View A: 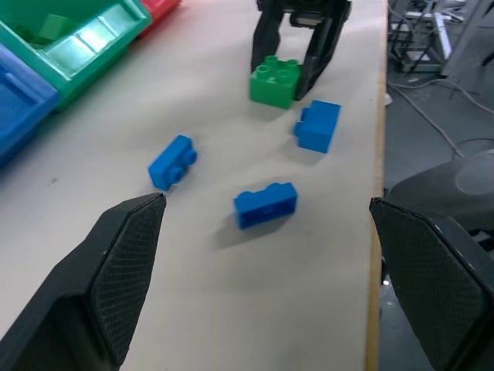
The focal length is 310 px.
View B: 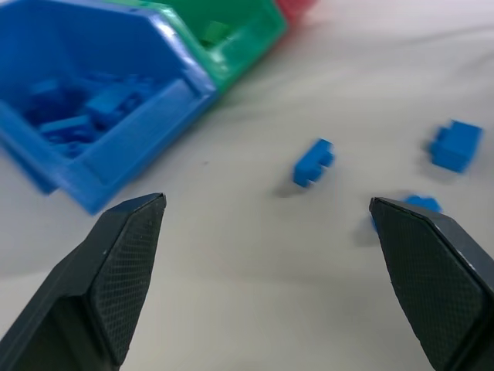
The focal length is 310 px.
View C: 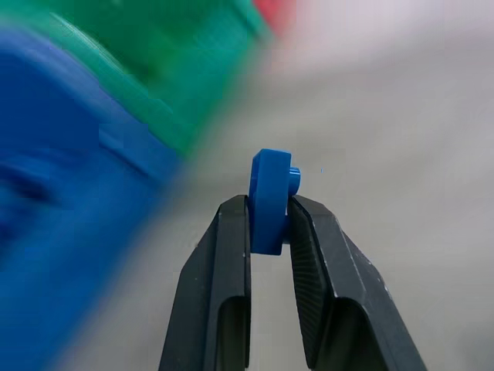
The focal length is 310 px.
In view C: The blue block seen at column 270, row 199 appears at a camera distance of 0.090 meters.
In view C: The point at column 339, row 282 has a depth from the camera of 0.061 meters.
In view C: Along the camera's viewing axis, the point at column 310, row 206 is 0.086 meters out.
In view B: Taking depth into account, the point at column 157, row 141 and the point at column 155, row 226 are 0.108 meters apart.
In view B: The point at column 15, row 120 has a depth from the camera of 0.152 meters.
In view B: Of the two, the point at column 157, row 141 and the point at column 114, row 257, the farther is the point at column 157, row 141.
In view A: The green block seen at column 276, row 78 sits 0.215 meters from the camera.
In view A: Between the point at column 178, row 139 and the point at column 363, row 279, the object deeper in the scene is the point at column 178, row 139.
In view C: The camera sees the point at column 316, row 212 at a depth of 0.081 meters.
